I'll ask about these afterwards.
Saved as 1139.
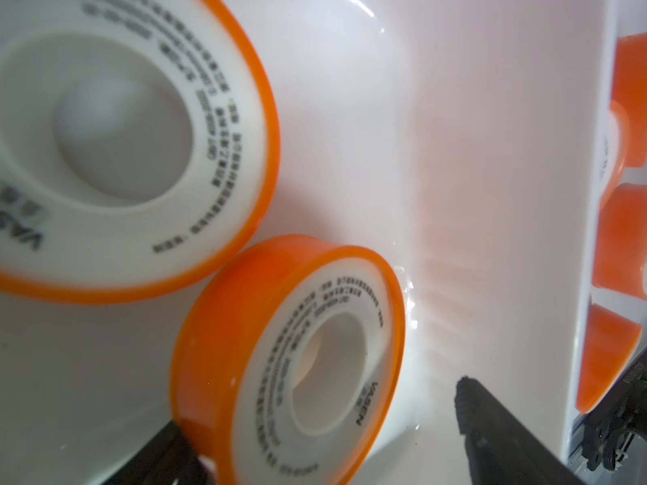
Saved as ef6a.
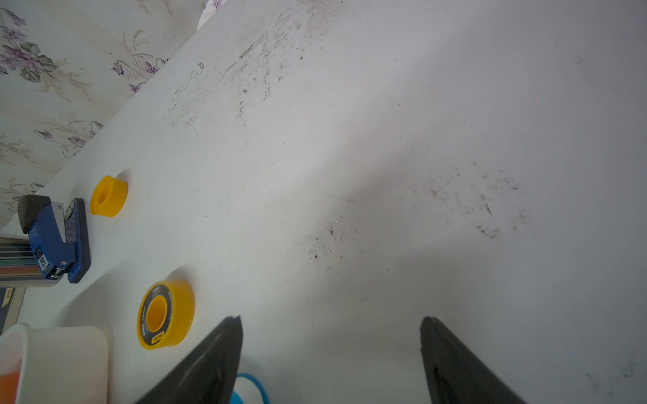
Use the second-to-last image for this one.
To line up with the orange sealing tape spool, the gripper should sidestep right.
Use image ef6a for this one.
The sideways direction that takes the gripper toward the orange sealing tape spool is left.
